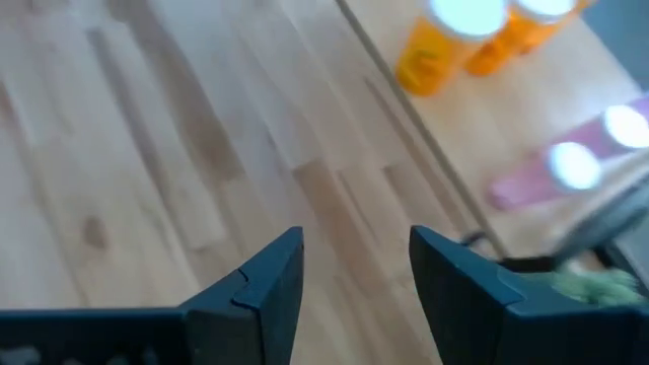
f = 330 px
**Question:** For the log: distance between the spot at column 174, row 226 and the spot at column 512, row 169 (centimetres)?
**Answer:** I get 30.3 cm.

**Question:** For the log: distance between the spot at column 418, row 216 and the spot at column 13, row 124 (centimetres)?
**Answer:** I get 42.9 cm.

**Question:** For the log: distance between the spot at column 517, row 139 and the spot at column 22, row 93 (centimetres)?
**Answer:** I get 47.0 cm.

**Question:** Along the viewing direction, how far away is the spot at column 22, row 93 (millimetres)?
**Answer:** Roughly 335 mm.

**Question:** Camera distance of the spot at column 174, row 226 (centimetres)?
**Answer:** Maybe 32.3 cm.

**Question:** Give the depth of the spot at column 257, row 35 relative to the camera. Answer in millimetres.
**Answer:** I'd estimate 401 mm.

